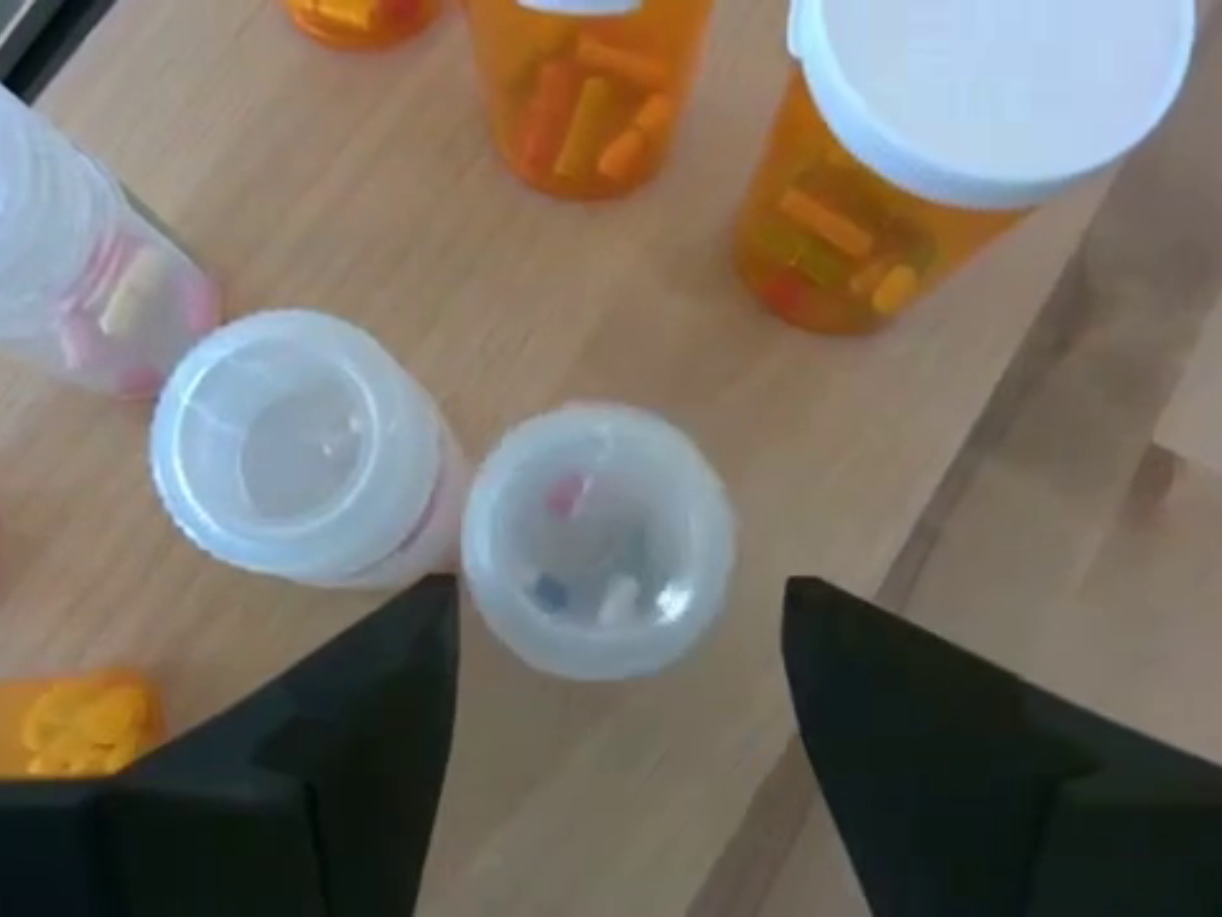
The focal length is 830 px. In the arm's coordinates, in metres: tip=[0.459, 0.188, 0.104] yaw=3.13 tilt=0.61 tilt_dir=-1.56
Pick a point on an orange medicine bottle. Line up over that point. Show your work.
Orange medicine bottle: pixel (963, 103)
Spot straight below the gripper: (603, 637)
Offset right in the picture ~ 0.042 m
Offset up in the picture ~ 0.059 m
Picture right, in the arm's axes = (cos(yaw), sin(yaw)) = (cos(3.13), sin(3.13)) = (-1.000, 0.012)
Picture up, in the arm's axes = (-sin(yaw), cos(yaw)) = (-0.012, -1.000)
Move = offset right * picture right + offset up * picture up = 0.042 * (-1.000, 0.012) + 0.059 * (-0.012, -1.000) = (-0.043, -0.058) m
Target = tip + move = (0.459, 0.188) + (-0.043, -0.058) = (0.416, 0.130) m
Length of the move = sqrt((-0.043)**2 + (-0.058)**2) = 0.072 m
Lined up before moving (within 0.02 m)? 0.072 >= 0.02, so no
